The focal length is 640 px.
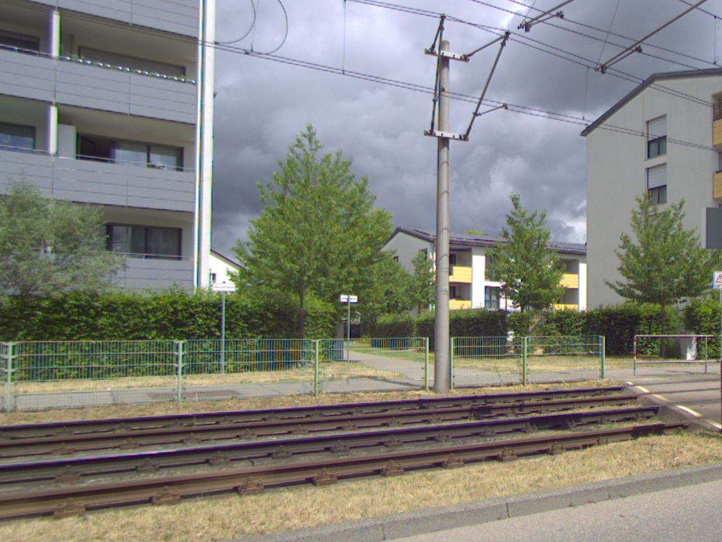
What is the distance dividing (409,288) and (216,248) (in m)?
40.8

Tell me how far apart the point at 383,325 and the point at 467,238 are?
454 inches

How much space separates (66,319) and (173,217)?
25.6 ft

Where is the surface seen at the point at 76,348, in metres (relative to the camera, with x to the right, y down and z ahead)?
(-6.70, 1.80, 16.28)

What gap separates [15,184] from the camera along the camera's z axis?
53.0 feet

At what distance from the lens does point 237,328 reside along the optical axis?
18.0m

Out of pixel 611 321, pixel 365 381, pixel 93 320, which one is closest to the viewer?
pixel 365 381

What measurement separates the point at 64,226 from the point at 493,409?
11.7 metres

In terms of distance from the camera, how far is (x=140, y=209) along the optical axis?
2260 centimetres

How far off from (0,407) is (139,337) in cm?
619

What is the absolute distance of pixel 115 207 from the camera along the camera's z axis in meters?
22.3

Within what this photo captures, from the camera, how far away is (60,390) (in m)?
12.4

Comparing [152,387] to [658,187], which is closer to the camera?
[152,387]

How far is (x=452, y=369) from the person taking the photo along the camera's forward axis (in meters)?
17.2

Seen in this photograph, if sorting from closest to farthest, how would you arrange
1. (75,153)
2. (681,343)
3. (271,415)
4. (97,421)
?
1. (271,415)
2. (97,421)
3. (75,153)
4. (681,343)

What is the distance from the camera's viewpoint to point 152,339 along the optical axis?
17147 mm

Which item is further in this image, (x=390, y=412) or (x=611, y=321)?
(x=611, y=321)

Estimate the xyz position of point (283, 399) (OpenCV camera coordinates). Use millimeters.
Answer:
(-1386, 2257, 11956)

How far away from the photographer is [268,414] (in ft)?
35.1

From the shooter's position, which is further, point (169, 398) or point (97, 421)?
point (169, 398)

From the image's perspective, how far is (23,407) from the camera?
10.8 meters

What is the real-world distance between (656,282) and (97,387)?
767 inches

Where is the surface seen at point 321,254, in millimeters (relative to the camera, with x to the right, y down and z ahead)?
(-1079, -444, 18994)
